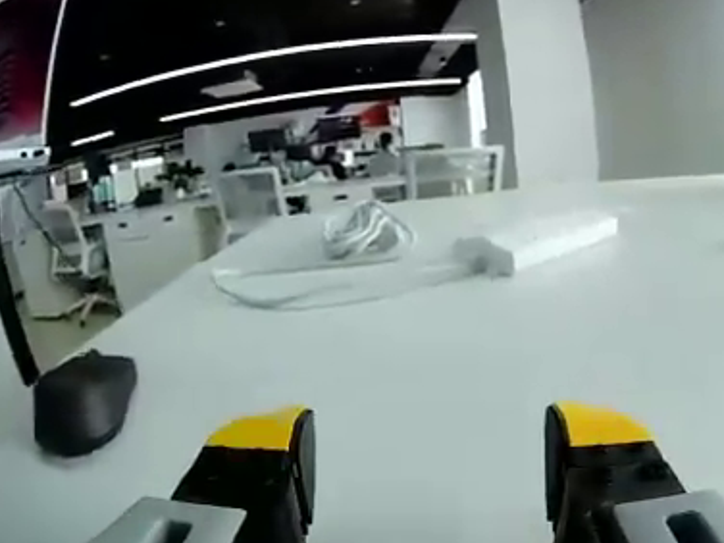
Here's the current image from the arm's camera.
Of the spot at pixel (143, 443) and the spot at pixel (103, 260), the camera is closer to the spot at pixel (143, 443).
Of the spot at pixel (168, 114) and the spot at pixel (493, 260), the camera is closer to the spot at pixel (493, 260).
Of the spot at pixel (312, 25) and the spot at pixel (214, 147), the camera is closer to the spot at pixel (312, 25).
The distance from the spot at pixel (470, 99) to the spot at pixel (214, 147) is 347cm.
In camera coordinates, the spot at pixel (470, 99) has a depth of 486cm.
